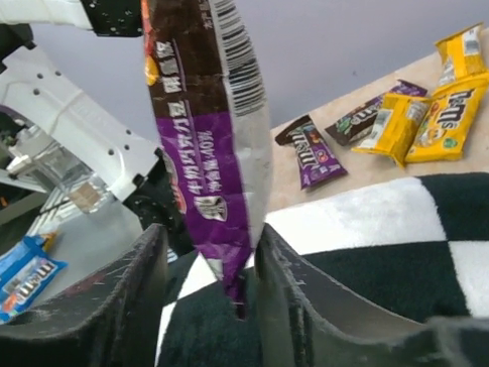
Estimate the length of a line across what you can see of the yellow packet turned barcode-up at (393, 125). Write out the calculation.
Physical span ≈ 5.1 cm
Edge pixels: (376, 118), (415, 135)
Span in pixels = √((415 − 376)² + (135 − 118)²) = 43 px
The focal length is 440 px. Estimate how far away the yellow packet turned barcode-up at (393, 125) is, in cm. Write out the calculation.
Distance = focal length × physical span / span in pixels = 440 × 5.1 / 43 = 52.2 cm
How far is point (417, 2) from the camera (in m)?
0.665
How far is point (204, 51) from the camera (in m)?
0.099
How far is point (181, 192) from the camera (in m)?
0.120
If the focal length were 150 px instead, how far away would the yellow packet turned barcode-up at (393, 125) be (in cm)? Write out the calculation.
Distance = focal length × physical span / span in pixels = 150 × 5.1 / 43 = 17.8 cm
